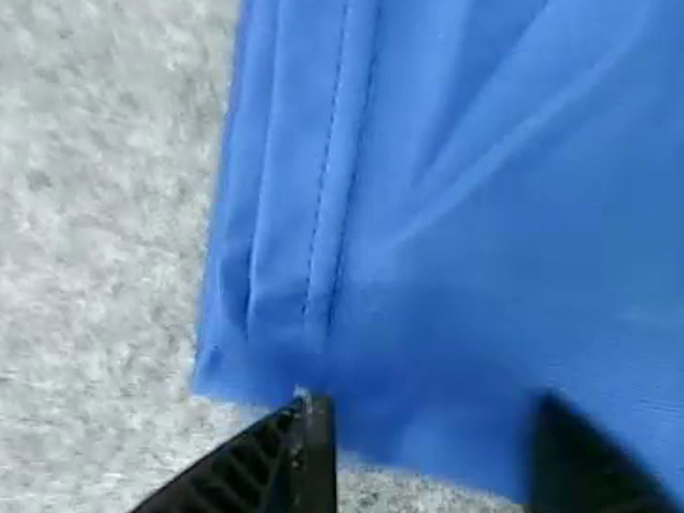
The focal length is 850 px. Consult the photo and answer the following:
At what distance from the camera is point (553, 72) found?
0.489 feet

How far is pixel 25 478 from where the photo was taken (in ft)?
0.627

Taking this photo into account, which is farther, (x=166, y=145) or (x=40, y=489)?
(x=40, y=489)

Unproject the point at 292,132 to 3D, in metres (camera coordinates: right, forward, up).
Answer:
(-0.009, 0.155, 0.022)

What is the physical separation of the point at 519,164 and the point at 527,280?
0.022m

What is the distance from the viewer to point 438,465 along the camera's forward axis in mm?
175

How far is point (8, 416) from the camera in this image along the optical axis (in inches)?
7.28

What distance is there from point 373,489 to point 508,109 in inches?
3.48

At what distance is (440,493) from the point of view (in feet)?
0.613

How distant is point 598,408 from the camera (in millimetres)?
162

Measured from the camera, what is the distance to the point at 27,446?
188mm

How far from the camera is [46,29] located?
154 mm

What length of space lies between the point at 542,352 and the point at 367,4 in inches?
2.78

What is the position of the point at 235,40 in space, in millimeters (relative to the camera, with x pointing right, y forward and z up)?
(-19, 153, 38)

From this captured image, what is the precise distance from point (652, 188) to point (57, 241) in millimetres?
114

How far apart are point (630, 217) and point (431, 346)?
0.145 ft

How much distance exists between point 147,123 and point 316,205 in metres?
0.035

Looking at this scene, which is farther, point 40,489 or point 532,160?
point 40,489

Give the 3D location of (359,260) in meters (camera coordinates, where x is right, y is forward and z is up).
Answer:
(0.003, 0.161, -0.001)

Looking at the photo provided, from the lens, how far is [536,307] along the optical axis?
0.158 m
